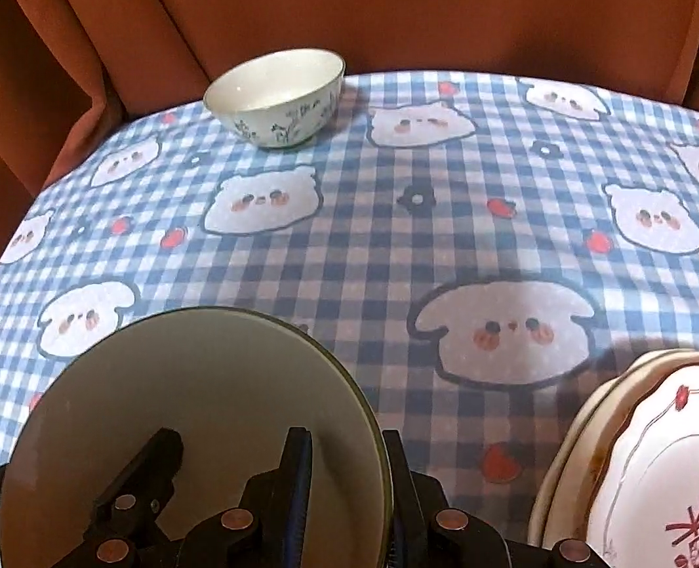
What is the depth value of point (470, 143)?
329 mm
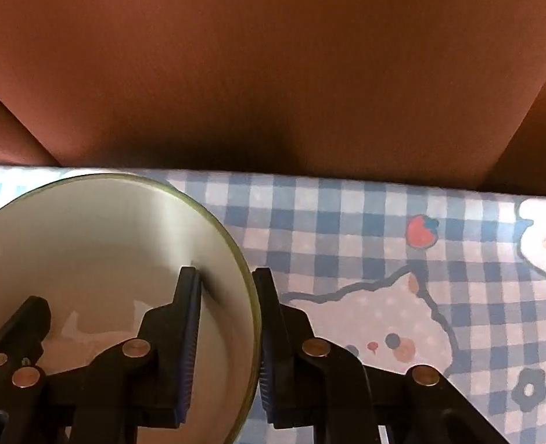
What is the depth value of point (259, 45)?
138 mm
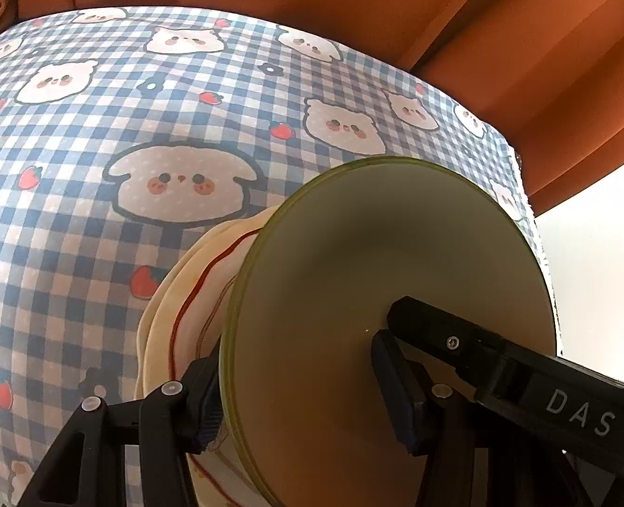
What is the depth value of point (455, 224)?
104 mm
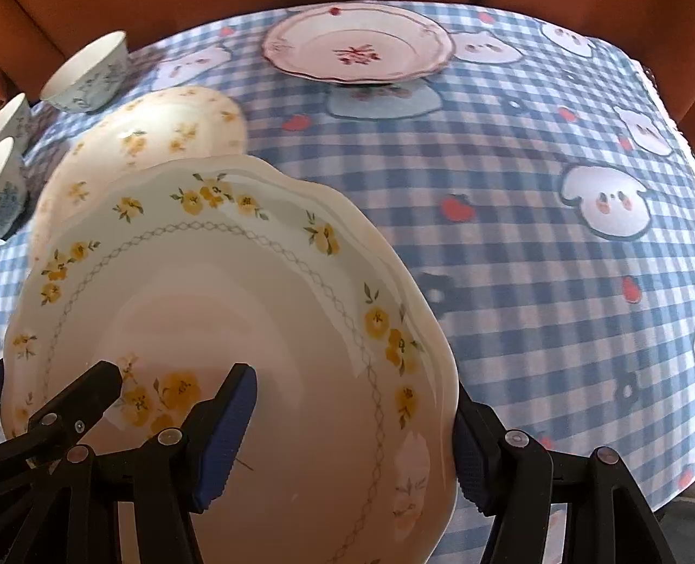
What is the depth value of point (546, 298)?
183 mm
